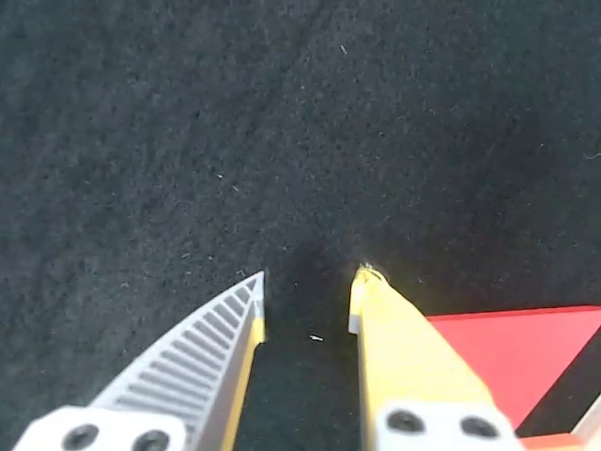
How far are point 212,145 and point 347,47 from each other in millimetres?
57

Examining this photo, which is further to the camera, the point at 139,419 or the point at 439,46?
the point at 439,46

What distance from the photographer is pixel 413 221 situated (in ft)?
0.492

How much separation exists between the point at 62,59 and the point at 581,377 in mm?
213

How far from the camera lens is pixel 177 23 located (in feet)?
0.456

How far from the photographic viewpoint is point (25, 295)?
0.451 ft

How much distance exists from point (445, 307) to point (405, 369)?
0.226 ft

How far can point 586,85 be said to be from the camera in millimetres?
155

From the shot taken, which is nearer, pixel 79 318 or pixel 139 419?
pixel 139 419

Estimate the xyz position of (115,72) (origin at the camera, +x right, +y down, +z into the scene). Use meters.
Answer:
(-0.059, -0.050, 0.138)

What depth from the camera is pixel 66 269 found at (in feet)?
0.454

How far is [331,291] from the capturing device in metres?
0.148

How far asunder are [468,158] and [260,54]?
8.1cm

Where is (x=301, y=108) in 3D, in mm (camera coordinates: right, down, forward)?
(1, -40, 145)

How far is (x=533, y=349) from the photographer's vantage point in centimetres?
15.5

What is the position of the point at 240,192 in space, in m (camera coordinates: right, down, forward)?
(-0.020, -0.011, 0.143)

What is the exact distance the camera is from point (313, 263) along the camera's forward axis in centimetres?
14.7

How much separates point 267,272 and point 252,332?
0.105ft

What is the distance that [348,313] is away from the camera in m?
0.147

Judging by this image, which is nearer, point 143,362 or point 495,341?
point 143,362
